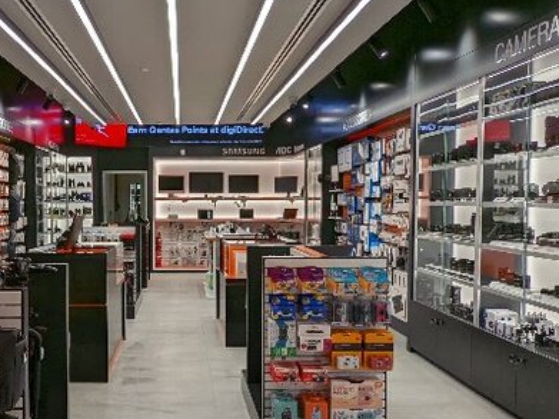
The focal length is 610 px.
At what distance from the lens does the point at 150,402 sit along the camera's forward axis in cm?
518

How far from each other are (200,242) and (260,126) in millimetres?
3471

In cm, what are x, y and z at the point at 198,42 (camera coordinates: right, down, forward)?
(-108, -214, 785)

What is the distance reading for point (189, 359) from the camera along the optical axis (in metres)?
6.68

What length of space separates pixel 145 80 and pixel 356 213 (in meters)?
4.35

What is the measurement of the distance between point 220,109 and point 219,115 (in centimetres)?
101

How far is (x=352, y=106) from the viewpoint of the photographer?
10638 millimetres

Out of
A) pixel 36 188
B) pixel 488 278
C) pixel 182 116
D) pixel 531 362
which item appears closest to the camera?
pixel 531 362

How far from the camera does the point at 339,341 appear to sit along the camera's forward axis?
161 inches

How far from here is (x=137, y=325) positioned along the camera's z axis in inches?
337

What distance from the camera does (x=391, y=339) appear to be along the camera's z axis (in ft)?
13.6

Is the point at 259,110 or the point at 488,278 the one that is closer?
the point at 488,278

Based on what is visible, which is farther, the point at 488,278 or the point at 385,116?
the point at 385,116

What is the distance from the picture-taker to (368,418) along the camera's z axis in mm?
4136

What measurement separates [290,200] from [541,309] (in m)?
11.6

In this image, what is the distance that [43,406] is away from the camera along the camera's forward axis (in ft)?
11.9

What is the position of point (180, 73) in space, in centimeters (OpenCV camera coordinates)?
(-161, -217, 974)

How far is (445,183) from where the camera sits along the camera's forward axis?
288 inches

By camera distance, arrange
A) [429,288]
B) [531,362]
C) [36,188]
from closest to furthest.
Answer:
[531,362]
[429,288]
[36,188]

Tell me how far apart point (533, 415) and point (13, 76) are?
8423 millimetres

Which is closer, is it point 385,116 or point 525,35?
point 525,35

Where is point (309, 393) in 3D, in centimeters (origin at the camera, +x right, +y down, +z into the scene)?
(18, 126, 422)

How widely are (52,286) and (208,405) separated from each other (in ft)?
6.46
